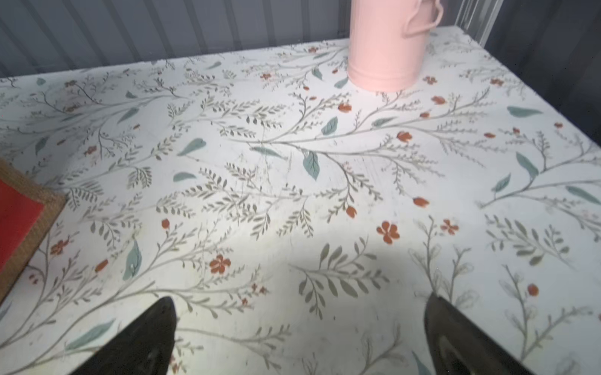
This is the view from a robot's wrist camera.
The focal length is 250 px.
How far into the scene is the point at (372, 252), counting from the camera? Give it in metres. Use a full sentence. The range from the camera to the point at (372, 252) is 0.193 m.
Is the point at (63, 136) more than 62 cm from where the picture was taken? no
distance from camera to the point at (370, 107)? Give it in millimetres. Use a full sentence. Relative to the camera, the point at (370, 107) sits at a depth of 294 mm.
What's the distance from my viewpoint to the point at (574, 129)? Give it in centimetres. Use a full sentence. The z-distance from the camera to the point at (574, 129) is 25.3 cm.
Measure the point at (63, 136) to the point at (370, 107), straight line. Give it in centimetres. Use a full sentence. The straight-line distance between the point at (63, 136) and the point at (370, 107) is 36.4 cm.
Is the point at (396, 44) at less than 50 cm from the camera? yes
